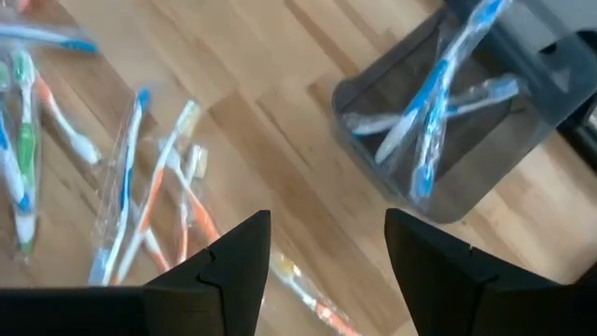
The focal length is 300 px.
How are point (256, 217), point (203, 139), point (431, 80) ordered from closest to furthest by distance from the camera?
1. point (256, 217)
2. point (431, 80)
3. point (203, 139)

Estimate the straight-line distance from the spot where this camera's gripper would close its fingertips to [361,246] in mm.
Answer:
203

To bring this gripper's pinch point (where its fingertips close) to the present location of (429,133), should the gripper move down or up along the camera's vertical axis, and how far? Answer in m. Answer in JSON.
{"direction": "up", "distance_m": 0.050}

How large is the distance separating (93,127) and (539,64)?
428 millimetres

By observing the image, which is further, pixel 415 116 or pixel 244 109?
pixel 244 109

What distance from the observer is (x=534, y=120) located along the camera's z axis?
0.302 meters

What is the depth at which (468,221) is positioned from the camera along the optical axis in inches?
11.99

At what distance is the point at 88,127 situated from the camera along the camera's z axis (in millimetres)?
291

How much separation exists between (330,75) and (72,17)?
267 mm

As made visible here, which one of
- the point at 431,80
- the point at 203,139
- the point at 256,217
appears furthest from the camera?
the point at 203,139

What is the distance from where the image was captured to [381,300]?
0.294m

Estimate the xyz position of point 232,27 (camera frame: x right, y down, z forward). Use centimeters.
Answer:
(-7.4, -14.5, 31.0)

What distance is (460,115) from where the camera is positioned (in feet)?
1.000

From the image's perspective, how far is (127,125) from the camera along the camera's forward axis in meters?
0.294

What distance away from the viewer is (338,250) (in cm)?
29.6

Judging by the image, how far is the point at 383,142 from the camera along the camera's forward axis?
11.20 inches

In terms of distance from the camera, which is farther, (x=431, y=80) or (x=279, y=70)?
(x=279, y=70)

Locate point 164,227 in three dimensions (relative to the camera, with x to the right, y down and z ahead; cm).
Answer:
(-13.1, 5.6, 28.2)

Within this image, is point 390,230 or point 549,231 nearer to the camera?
point 390,230

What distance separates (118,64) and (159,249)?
18.7cm

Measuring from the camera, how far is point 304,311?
0.288 meters

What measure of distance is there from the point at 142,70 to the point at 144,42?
0.029 metres

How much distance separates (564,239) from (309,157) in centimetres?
27.8

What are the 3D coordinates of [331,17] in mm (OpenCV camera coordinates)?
(29, -159, 317)

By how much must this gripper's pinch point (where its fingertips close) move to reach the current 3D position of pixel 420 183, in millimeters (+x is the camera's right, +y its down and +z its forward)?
(87, -5, 145)

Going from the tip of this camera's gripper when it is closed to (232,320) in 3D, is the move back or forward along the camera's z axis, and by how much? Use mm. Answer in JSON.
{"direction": "back", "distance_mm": 45}

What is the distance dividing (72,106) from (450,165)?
38.0 cm
